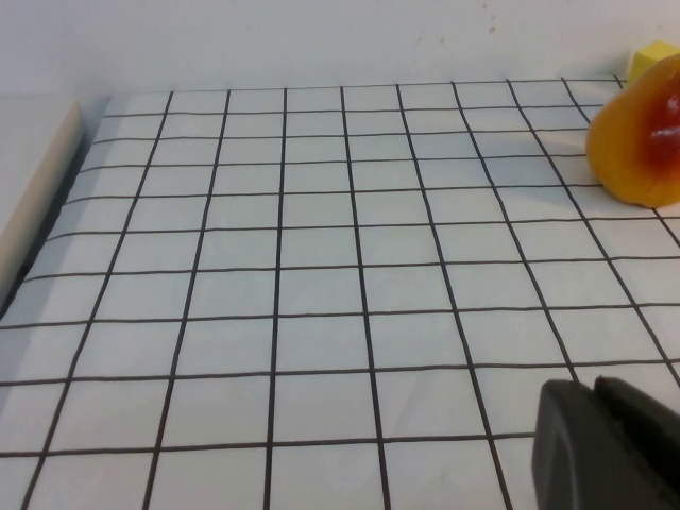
The distance between the camera and the pear at (644,142) comes out to 399 mm.
Taking depth into account, pixel (361,179) and the pear at (644,142) are 184 mm apart.
The straight-line distance between pixel (22,60) and pixel (456,236) is 388 mm.
Along the camera's viewing axis, pixel (456,236) is 414 mm out.
Pixel (540,185) and pixel (213,177) sit about 233 mm from each other.
The camera is separated from pixel (361,179) by 466 mm.
Relative to the camera, pixel (28,350) sits at a depth of 336 mm.
Judging by eye, pixel (540,185) is 461 mm from the camera.
